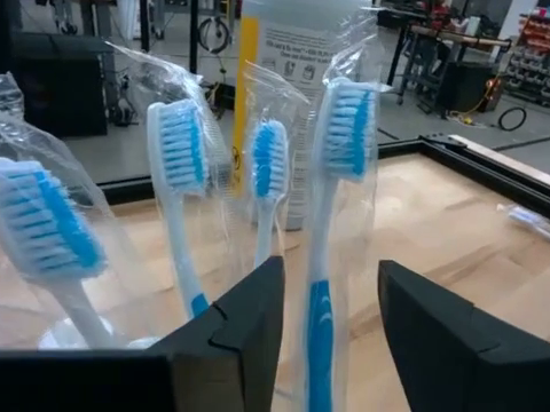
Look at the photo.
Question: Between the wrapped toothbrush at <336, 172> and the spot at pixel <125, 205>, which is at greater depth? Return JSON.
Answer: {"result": "spot at pixel <125, 205>"}

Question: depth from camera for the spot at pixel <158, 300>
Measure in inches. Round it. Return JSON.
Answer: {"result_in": 11}

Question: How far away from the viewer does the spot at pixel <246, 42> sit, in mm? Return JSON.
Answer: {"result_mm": 304}

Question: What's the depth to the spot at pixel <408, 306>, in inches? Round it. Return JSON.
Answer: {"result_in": 3}

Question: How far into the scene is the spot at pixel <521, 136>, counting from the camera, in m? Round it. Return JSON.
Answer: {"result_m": 3.62}

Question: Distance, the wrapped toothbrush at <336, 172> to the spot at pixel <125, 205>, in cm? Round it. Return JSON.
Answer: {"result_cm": 32}

